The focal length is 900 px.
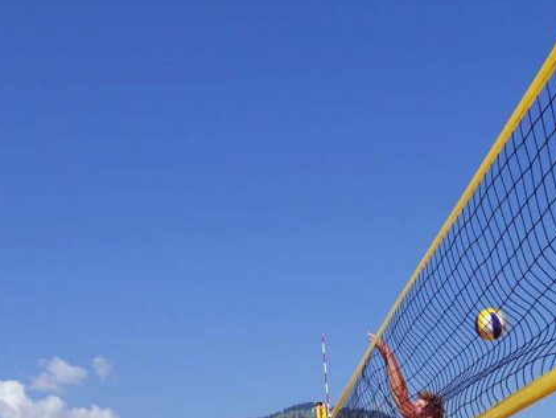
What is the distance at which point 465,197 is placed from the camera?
4.82 meters

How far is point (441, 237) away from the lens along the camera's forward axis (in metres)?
5.21

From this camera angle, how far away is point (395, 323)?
20.5 ft

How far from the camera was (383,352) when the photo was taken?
618 centimetres

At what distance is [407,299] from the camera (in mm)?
5978
